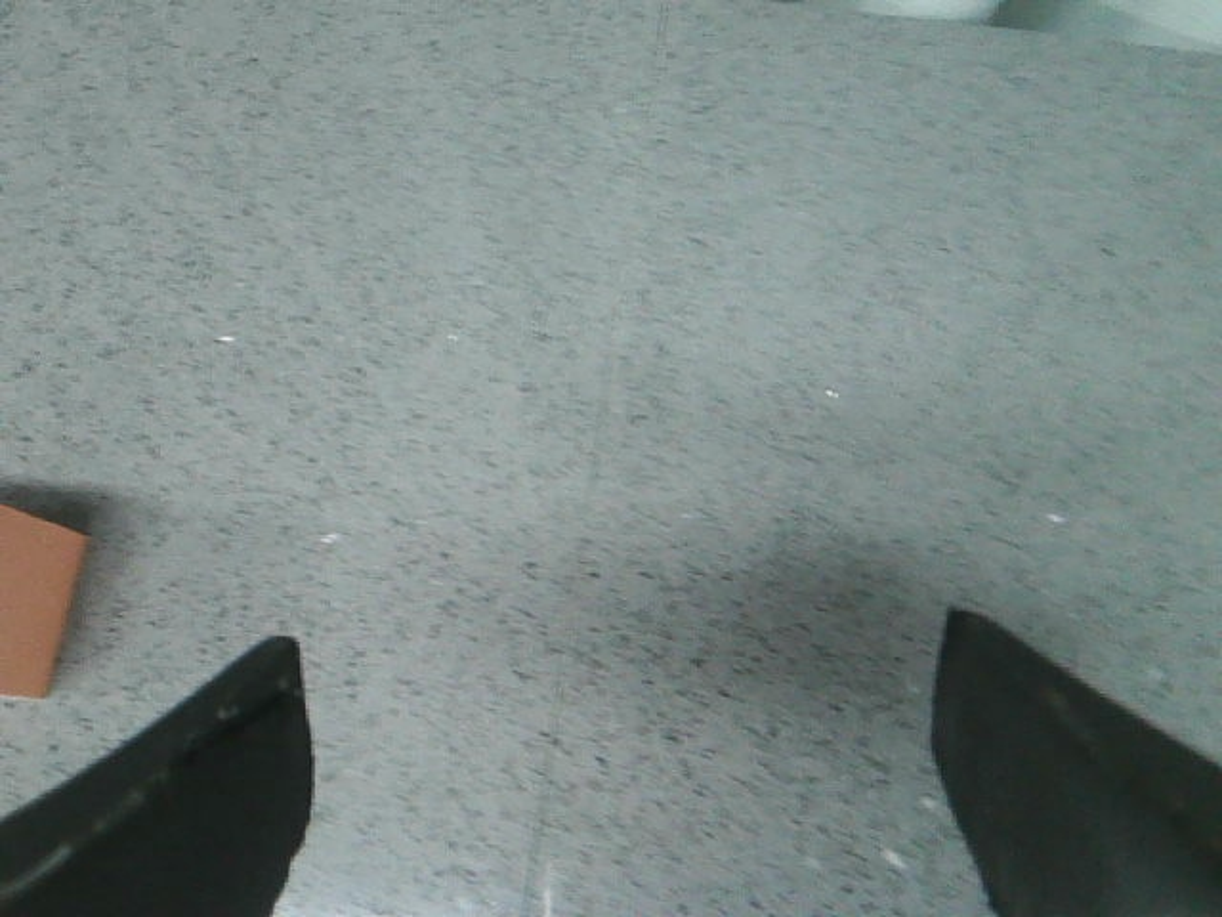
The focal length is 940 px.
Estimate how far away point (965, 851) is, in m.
0.328
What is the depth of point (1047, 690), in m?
0.092
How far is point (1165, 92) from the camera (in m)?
0.433
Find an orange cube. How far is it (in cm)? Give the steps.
Position in the image: (39, 598)
Endpoints: (43, 520), (43, 696)
Size in pixels = 696 - 520 = 176 px
Actual size: about 6.2 cm
Depth = focal length * actual size / size in pixels = 940 * 6.2 / 176 = 33.1 cm
